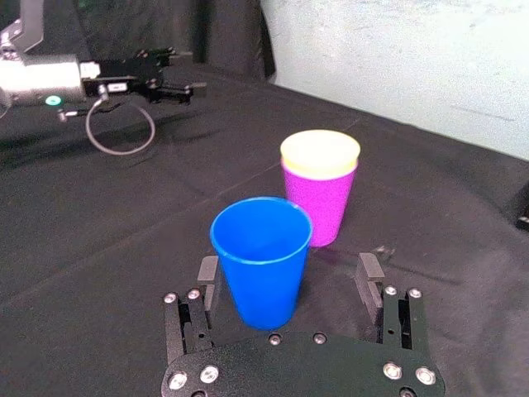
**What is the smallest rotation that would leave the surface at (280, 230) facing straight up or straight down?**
86 degrees

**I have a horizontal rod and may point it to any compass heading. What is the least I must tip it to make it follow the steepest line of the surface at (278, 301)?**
82 degrees

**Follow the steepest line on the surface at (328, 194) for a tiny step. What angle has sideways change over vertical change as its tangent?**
8 degrees

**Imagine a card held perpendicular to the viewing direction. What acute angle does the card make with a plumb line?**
36 degrees

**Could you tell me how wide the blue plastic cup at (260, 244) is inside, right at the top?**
2.4 inches

